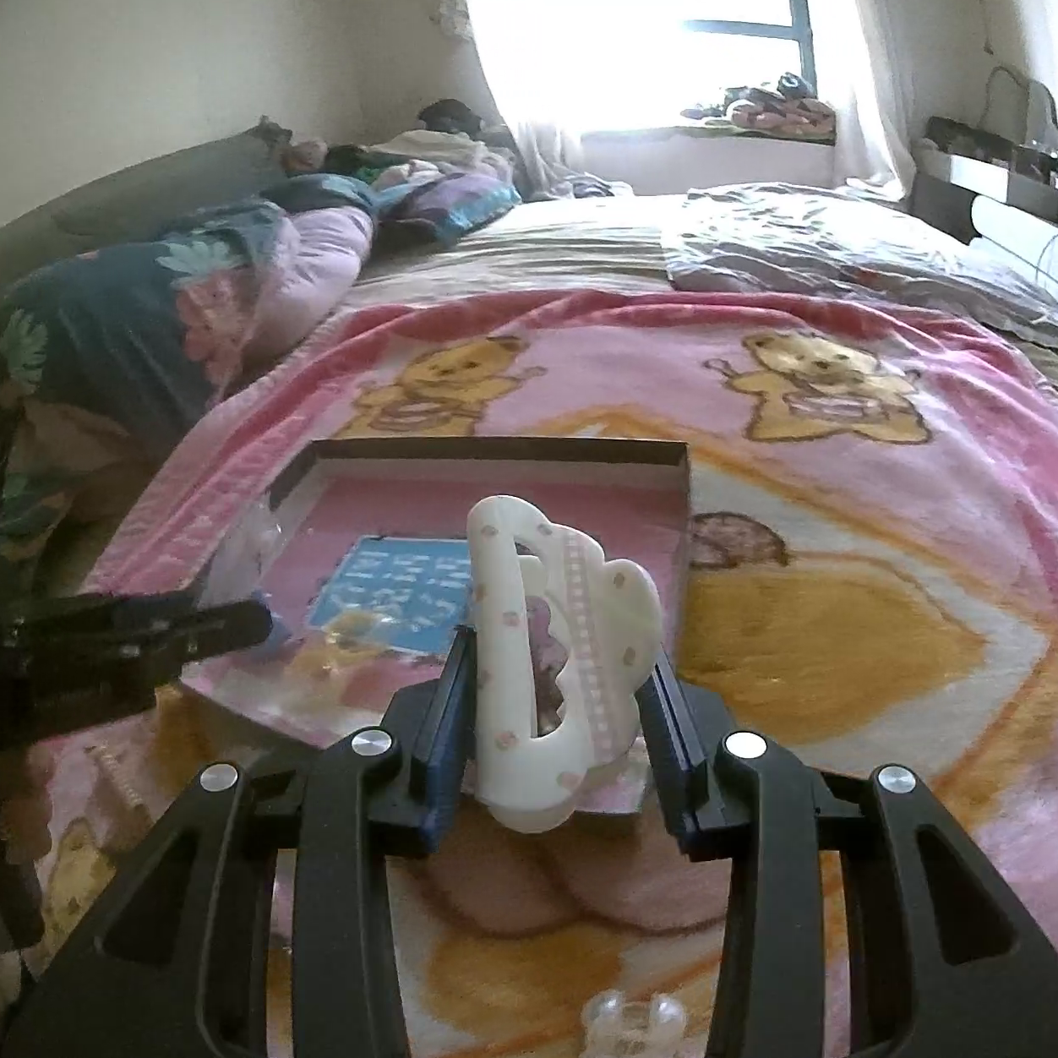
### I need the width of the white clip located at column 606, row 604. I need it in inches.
around 1.3 in

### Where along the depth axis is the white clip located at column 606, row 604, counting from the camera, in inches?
around 4.0 in

